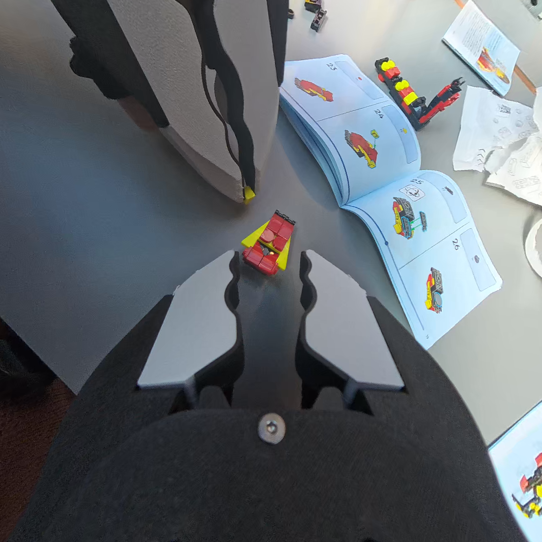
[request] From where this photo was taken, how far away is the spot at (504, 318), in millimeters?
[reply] 204 mm
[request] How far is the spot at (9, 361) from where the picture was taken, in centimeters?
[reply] 10.4 cm
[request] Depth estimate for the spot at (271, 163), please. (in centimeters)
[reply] 17.3 cm
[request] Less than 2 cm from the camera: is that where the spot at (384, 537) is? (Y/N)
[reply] N
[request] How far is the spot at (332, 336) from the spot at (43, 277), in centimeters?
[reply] 14.7 cm
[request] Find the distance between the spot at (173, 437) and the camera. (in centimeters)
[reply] 4.8 cm
